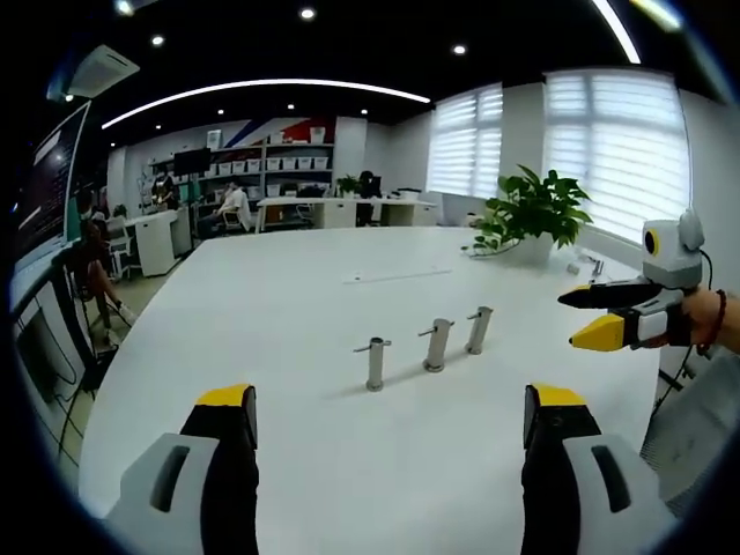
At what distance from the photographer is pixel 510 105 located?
7.478 feet

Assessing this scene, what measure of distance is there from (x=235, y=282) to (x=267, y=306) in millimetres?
153

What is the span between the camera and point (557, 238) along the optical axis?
2.248 ft

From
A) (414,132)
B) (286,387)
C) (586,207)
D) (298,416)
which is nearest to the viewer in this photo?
(298,416)

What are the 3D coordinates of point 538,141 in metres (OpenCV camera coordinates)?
(1.771, -1.624, 2.094)

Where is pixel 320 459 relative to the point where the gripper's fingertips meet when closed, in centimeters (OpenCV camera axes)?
(-5.8, 9.2, 4.6)

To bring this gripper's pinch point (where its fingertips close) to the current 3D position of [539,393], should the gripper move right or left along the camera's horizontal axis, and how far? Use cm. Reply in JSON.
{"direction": "right", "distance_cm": 6.5}

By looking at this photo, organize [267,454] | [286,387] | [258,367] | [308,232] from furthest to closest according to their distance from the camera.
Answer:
1. [308,232]
2. [258,367]
3. [286,387]
4. [267,454]

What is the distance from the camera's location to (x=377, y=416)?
0.214 meters

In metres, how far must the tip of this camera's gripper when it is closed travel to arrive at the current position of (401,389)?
0.150

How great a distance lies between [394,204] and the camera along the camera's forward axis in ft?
12.111

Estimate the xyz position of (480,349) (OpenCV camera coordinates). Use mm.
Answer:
(133, 96, 316)

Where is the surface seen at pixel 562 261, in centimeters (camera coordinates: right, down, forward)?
(80.6, -9.0, 90.5)

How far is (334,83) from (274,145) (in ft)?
6.126

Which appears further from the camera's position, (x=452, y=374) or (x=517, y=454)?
(x=452, y=374)

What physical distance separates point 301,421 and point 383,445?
0.081m

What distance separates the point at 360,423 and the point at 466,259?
648 mm

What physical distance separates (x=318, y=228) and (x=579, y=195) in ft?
9.816

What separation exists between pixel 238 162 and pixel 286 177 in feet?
3.651

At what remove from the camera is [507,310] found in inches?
17.36

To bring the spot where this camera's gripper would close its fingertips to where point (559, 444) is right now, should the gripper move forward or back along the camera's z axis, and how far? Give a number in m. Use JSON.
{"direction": "back", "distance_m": 0.063}

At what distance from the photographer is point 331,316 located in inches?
15.12

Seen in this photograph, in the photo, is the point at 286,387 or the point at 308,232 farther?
the point at 308,232

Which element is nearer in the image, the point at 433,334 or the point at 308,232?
the point at 433,334

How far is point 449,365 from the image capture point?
291mm

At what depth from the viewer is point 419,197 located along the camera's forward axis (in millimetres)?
4117

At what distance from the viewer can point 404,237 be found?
0.983 m
